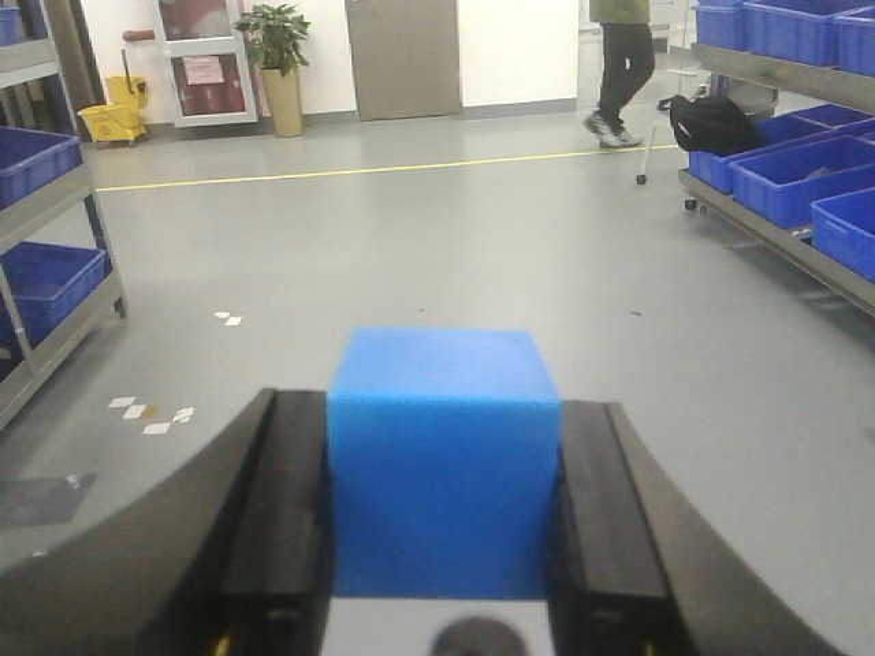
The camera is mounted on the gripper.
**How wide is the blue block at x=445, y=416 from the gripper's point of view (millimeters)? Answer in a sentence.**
To grasp the blue block at x=445, y=416, the gripper must open about 33 millimeters.

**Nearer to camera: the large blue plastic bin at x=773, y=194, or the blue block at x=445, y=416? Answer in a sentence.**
Between the large blue plastic bin at x=773, y=194 and the blue block at x=445, y=416, the one more in the foreground is the blue block.

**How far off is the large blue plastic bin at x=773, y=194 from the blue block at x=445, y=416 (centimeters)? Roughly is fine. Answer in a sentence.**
The distance from the blue block at x=445, y=416 to the large blue plastic bin at x=773, y=194 is 256 centimeters.

